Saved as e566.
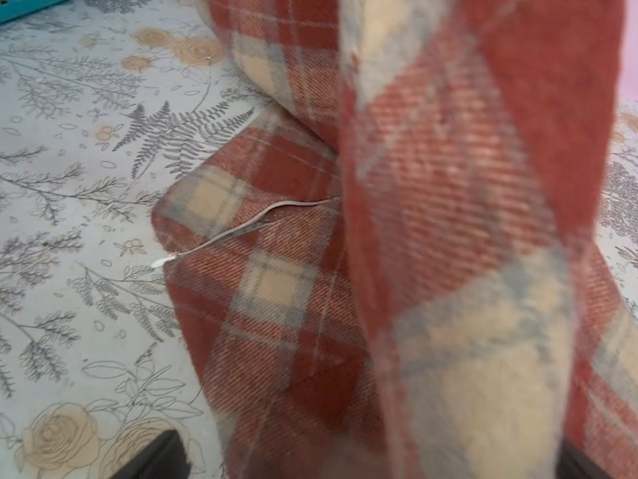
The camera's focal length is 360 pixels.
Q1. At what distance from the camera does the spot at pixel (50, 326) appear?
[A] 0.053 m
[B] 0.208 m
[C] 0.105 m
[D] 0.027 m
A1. [B] 0.208 m

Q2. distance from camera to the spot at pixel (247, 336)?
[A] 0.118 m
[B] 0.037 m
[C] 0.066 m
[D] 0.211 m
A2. [D] 0.211 m

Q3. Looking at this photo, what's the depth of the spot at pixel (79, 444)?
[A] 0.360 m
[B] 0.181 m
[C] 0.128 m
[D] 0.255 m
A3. [B] 0.181 m

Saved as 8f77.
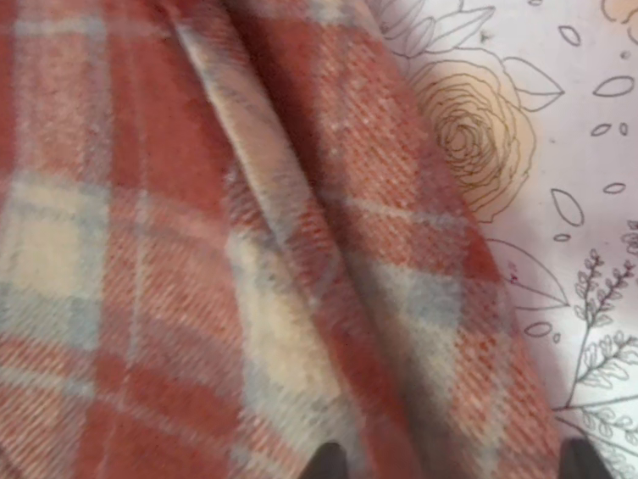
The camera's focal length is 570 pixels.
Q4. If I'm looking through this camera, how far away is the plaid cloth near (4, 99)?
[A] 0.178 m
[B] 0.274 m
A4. [A] 0.178 m

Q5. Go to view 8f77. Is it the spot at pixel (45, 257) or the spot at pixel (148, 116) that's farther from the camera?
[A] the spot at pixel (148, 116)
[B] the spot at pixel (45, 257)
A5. [B] the spot at pixel (45, 257)

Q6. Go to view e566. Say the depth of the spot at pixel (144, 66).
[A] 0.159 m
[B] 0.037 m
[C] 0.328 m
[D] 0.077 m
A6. [C] 0.328 m

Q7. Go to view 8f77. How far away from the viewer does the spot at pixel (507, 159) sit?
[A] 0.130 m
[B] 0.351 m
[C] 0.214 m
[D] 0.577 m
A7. [A] 0.130 m

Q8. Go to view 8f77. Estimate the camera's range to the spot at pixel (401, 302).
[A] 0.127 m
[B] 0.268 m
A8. [A] 0.127 m

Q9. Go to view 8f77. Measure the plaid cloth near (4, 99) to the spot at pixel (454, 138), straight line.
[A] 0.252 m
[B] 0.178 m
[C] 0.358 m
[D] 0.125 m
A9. [D] 0.125 m

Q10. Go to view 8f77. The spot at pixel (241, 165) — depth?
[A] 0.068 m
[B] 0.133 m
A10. [B] 0.133 m

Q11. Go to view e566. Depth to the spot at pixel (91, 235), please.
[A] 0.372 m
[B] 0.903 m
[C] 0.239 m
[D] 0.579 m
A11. [C] 0.239 m

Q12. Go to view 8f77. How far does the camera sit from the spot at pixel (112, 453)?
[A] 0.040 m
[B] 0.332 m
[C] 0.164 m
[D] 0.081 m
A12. [C] 0.164 m

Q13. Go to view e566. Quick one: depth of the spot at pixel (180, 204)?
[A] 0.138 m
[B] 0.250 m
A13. [B] 0.250 m

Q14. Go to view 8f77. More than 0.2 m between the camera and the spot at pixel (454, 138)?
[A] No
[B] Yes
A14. [A] No

